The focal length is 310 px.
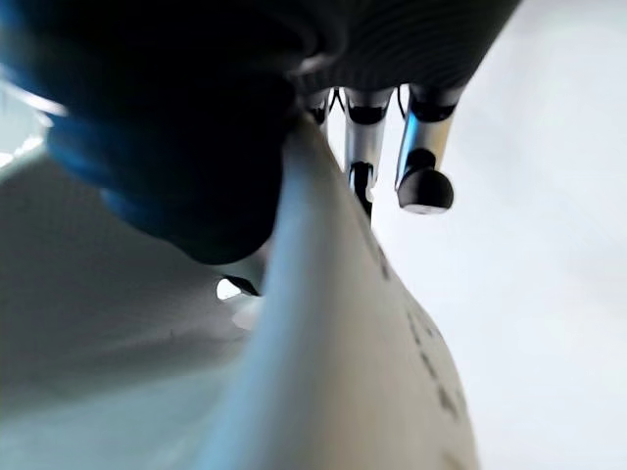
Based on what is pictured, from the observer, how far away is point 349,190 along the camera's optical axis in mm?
72

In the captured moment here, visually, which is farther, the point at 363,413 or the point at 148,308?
the point at 148,308

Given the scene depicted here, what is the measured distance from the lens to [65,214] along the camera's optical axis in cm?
12.6

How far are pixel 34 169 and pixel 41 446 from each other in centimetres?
14.6

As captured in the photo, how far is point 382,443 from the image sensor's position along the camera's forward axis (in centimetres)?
4.2

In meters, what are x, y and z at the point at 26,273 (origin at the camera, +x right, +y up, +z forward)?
(-0.120, -0.009, 0.133)

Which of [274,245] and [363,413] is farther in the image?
[274,245]

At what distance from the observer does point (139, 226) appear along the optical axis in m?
0.08

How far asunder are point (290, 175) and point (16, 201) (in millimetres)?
124

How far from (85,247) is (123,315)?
38 millimetres

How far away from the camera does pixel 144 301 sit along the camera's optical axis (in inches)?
5.79

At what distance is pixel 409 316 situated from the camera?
0.08 m

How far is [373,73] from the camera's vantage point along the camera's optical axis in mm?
64

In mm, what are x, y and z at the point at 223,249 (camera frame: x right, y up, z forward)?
(-19, 1, 76)

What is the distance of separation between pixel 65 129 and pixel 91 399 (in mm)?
177

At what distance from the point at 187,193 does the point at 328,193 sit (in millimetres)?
30

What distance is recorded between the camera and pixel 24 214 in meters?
0.12

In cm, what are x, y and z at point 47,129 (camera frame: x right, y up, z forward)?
(-5.0, 2.4, 6.0)

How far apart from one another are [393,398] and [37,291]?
164mm

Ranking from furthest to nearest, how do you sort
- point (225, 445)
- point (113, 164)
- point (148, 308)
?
point (148, 308) → point (113, 164) → point (225, 445)

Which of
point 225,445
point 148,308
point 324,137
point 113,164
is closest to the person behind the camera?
point 225,445

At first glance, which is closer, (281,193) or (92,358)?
(281,193)

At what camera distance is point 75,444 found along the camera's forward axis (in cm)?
16.7
